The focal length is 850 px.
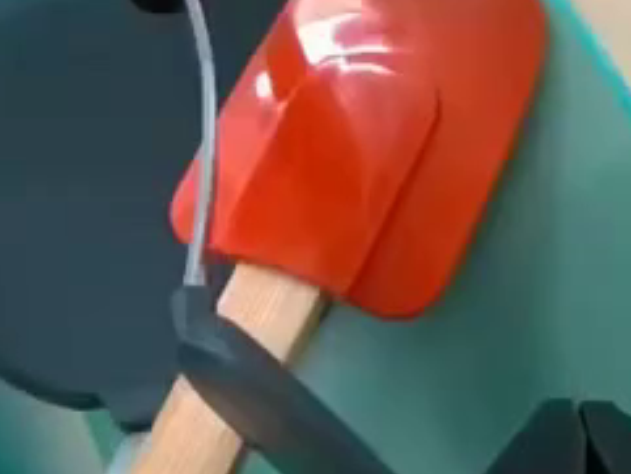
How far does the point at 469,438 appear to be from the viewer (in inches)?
7.03

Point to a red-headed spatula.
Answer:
(362,113)

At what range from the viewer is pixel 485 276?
182mm

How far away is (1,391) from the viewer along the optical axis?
25.8 centimetres

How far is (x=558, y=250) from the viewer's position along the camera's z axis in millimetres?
172

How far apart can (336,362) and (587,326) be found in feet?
0.21

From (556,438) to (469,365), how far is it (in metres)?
0.10

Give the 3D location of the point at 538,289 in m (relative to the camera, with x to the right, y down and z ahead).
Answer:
(0.047, 0.011, 0.173)

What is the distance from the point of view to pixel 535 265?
0.573 feet

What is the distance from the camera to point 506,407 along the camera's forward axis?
0.17 meters

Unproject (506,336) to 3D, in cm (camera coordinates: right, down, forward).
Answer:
(4.1, 2.1, 17.6)

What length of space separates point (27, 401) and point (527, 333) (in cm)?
15.2

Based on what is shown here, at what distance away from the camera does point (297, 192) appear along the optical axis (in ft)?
0.51

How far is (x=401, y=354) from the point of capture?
0.19 meters
